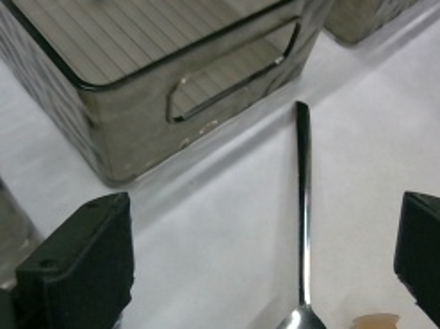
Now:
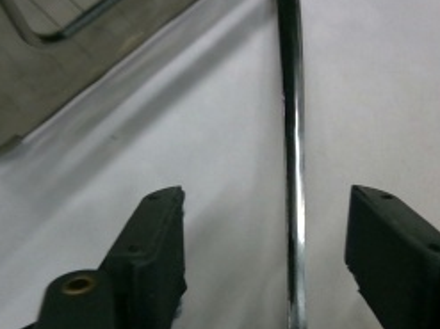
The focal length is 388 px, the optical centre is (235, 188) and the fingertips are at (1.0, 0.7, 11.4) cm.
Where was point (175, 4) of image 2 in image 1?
[235, 109]
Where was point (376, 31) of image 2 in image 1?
[357, 135]
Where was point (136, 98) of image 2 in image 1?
[206, 161]
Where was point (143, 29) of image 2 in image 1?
[217, 121]
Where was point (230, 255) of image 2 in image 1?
[260, 261]
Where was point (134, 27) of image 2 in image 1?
[211, 119]
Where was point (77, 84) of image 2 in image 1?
[173, 149]
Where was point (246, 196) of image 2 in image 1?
[272, 227]
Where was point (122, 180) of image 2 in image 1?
[194, 208]
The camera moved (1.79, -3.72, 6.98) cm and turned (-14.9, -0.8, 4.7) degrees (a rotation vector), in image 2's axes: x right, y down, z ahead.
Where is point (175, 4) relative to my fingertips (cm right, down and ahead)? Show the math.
Match in image 1: (235, 109)
Lens distortion: small
With the camera's turn undone = (235, 109) rotated by (14.9, 0.8, -4.7) degrees = (229, -4)
Shift in x = 229 - 175 = 54 px
Pixels from centre = 229 - 235 = -6 px
Depth = (focal length × move right - pixels from centre × move ahead) / shift = (388 × 1.79 - (-6) × 6.98) / 54 = (694.52 - (-41.88)) / 54 = 736.4 / 54 = 13.6 cm
Right of the camera = (x - centre x) × depth / focal length = (175 - 235) × 13.6 / 388 = -2.1 cm
Down from the camera = (y - centre y) × depth / focal length = (4 - 188) × 13.6 / 388 = -6.4 cm
From the fingertips = (right, down, depth) - fingertips = (-2.1, -6.4, 13.6) - (1.0, 0.7, 11.4) = (-3.1, -7.1, 2.2) cm
Between the fingers? no
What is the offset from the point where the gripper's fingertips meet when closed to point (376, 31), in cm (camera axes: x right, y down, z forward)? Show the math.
Match in image 1: (357, 135)
Lens distortion: small, but the parallax is too slight for a reliable depth
Estimated depth ≈ 15.5 cm
Right of the camera = (x - centre x) × depth / focal length = (376 - 235) × 15.5 / 388 = 5.6 cm
Down from the camera = (y - centre y) × depth / focal length = (31 - 188) × 15.5 / 388 = -6.3 cm
From the fingertips = (right, down, depth) - fingertips = (5.6, -6.3, 15.5) - (1.0, 0.7, 11.4) = (4.6, -7.0, 4.1) cm
Between the fingers? no
